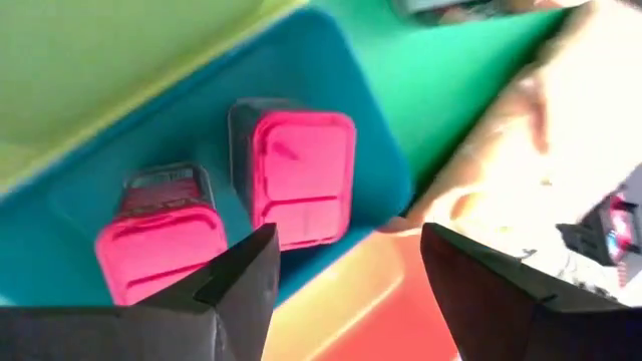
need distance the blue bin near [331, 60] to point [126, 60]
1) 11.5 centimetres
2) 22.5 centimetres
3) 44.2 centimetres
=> 1
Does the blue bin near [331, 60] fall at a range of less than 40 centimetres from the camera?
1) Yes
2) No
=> 1
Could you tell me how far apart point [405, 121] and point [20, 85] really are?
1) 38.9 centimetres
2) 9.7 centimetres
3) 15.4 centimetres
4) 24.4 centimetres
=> 4
